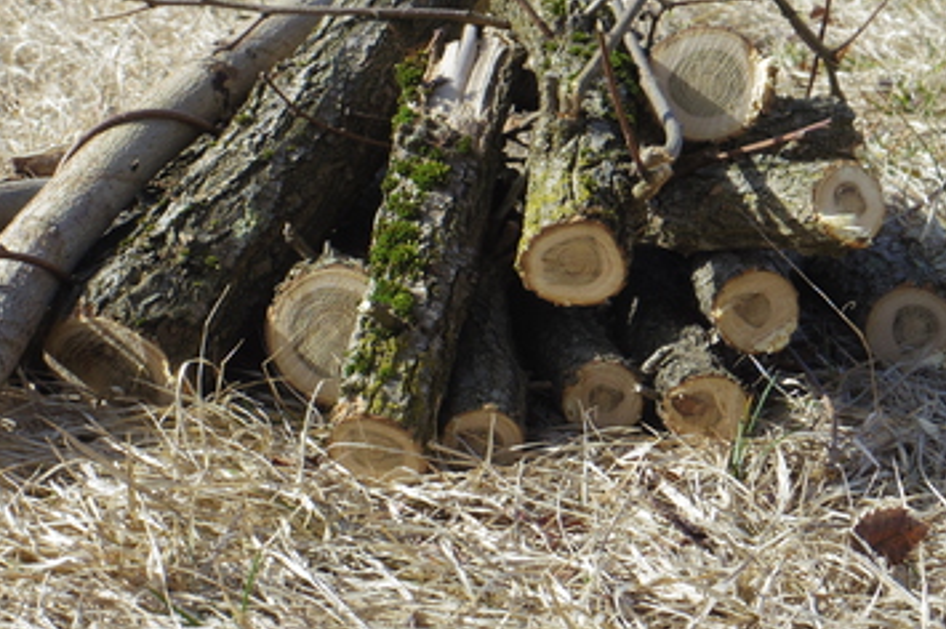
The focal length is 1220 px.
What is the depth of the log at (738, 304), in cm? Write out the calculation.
Endpoints: (696, 301), (798, 301)
Real size ≈ 25.2 cm
Size in the image = 798 − 696 = 102 px
Distance from the camera = focal length × real size / size in the image = 1220 × 25.2 / 102 = 301.4 cm
